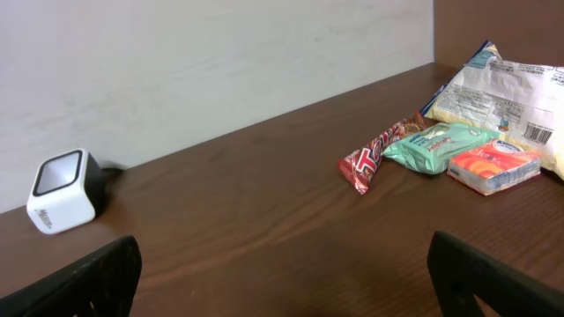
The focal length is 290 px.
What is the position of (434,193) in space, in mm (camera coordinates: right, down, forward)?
(175, 41, 320)

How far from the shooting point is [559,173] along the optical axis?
285 millimetres

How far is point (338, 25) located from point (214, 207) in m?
0.433

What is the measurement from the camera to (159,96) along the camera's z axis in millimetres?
544

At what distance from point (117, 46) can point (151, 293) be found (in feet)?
1.356

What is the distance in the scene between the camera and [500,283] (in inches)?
2.59

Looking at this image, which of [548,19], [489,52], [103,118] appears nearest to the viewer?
[489,52]

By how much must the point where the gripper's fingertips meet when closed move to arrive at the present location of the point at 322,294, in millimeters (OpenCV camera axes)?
(38, 88, 160)

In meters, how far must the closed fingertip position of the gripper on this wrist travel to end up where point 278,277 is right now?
0.204

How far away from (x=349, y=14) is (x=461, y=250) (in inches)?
23.21

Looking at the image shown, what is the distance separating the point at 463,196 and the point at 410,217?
0.063 metres

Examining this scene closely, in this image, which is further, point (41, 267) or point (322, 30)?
point (322, 30)

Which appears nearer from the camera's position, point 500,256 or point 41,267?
point 500,256

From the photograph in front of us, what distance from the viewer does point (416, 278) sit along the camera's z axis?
244mm

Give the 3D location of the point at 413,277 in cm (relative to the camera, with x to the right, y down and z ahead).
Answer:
(11.6, 10.4, 24.5)

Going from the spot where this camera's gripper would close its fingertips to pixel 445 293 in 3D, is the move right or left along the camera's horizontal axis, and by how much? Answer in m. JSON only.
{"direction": "right", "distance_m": 0.051}

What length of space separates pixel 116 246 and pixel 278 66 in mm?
539

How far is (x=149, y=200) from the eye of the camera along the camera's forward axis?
470 mm

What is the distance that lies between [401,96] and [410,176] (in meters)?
0.255

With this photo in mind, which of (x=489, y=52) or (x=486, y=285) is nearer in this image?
(x=486, y=285)

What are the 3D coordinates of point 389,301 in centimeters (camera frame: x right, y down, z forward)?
(9.1, 11.9, 23.3)

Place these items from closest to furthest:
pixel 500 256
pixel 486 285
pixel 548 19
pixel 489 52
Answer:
1. pixel 486 285
2. pixel 500 256
3. pixel 489 52
4. pixel 548 19

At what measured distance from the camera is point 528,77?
30.9 centimetres

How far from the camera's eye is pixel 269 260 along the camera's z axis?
303 mm

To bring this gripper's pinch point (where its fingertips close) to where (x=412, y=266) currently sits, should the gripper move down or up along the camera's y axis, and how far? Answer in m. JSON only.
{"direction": "down", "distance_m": 0.063}

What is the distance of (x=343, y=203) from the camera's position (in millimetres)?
345

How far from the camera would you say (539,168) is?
1.007 feet
